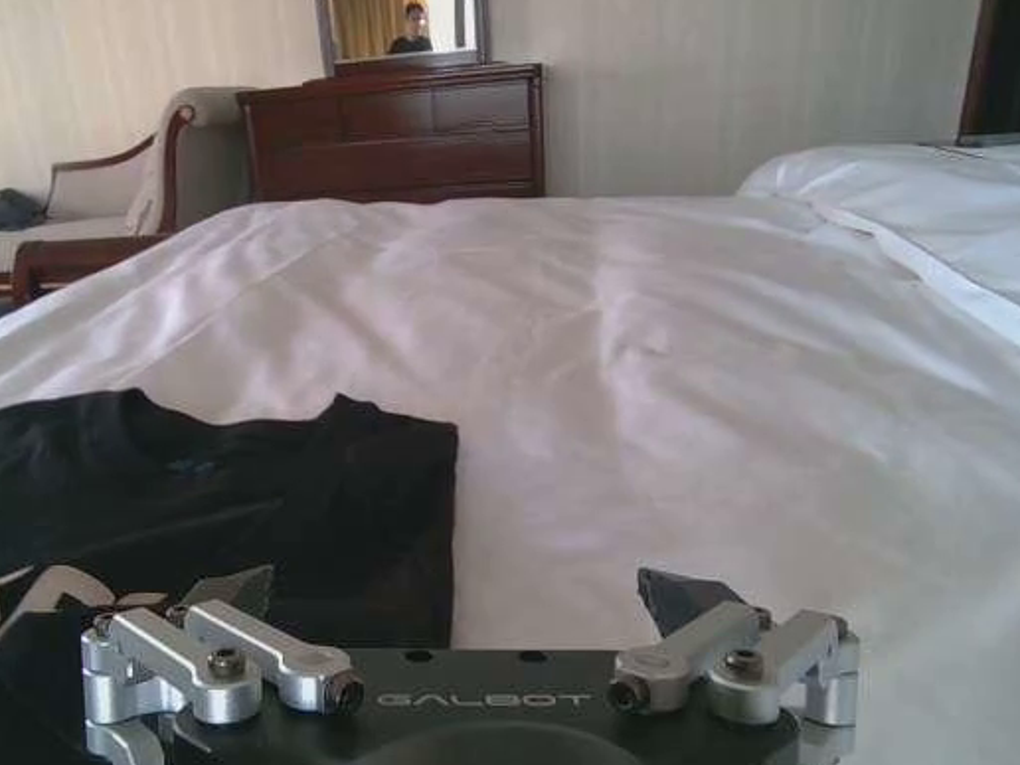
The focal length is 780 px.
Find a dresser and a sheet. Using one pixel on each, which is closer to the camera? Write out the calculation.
Dresser: pixel (443, 133), depth ≈ 289.9 cm
Sheet: pixel (712, 388), depth ≈ 53.8 cm
Depths: 53.8 < 289.9
Closer: sheet
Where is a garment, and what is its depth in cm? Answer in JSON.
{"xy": [404, 44], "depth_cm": 322.2}
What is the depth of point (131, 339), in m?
0.760
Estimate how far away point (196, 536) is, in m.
0.404
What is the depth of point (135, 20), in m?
3.421
